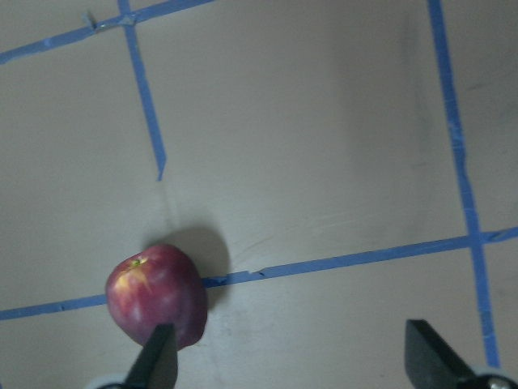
Question: What's the left-right separation from the fingertips to the maroon apple at x=158, y=296 in cm? No need to be exact.
Answer: 9 to the left

Question: Approach-axis distance from fingertips to the maroon apple at x=158, y=296, please. In cm, please. No need to be exact. Just the number.
Answer: 12

